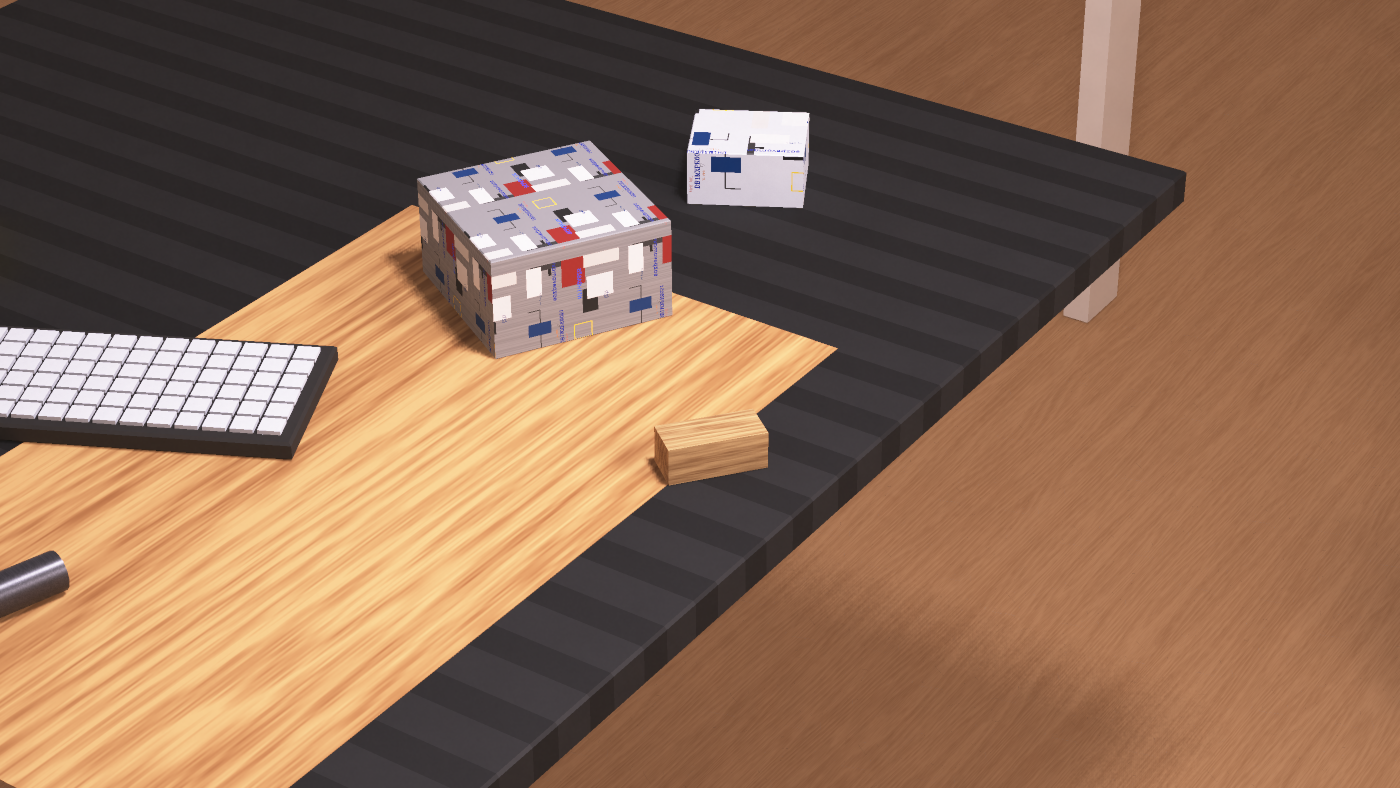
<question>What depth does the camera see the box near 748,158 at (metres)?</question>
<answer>2.17 meters.</answer>
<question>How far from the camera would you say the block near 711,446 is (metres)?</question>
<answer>1.86 meters.</answer>
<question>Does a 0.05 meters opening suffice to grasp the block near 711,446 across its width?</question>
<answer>Yes.</answer>
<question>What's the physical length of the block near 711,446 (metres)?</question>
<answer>0.08 meters.</answer>
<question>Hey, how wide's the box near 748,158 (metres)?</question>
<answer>0.09 meters.</answer>
